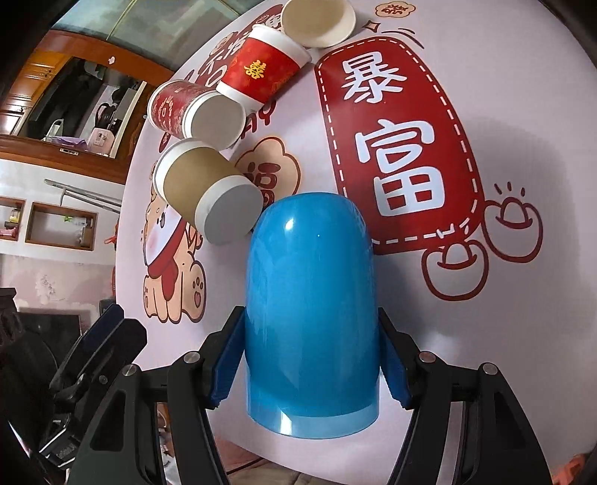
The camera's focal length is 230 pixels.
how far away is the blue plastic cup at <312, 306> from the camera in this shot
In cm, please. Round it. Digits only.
8
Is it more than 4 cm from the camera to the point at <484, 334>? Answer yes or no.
yes
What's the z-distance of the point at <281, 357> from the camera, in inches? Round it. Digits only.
3
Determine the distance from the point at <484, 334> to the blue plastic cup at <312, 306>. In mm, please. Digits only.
99
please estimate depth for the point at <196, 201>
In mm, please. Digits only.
138
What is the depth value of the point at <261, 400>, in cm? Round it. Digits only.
8
